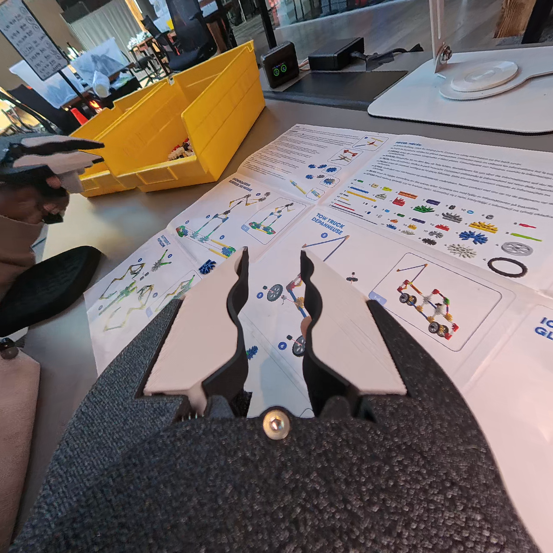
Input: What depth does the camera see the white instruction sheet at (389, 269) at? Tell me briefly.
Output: Around 19.0 cm.
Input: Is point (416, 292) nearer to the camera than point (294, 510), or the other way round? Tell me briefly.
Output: Going with point (294, 510).
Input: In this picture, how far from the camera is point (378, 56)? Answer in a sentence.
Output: It's about 43.6 cm away.
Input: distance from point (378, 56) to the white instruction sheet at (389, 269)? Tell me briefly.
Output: 48.5 cm or so.
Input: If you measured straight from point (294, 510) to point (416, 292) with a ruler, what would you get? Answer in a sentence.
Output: I get 16.8 cm.
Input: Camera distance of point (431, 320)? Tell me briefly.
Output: Close to 15.9 cm.
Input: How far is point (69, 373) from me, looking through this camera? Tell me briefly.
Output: Around 24.9 cm.
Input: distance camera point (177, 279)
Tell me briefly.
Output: Around 27.6 cm.
